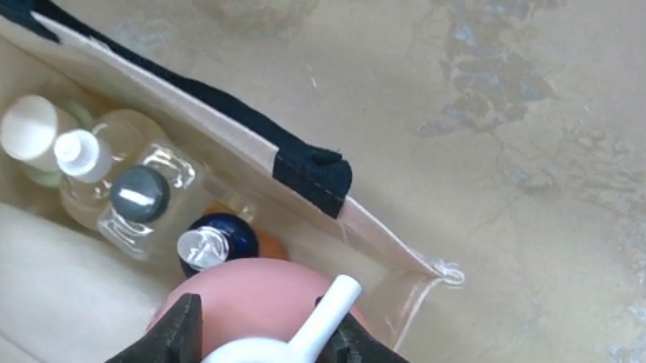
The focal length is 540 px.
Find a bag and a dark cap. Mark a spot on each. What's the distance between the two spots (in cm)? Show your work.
Bag: at (32, 297), depth ≈ 34.8 cm
Dark cap: at (140, 189), depth ≈ 33.1 cm
Offset across the image ≈ 10.0 cm
Depth offset = 34.8 - 33.1 = 1.7 cm
Distance = sqrt(offset across the image^2 + depth offset^2) = sqrt(10.0^2 + 1.7^2) = 10.1 cm
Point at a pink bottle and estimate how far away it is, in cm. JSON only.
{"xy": [260, 296], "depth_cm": 15.8}
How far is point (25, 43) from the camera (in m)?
0.331
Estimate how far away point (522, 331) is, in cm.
44.7
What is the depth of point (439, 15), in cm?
48.6
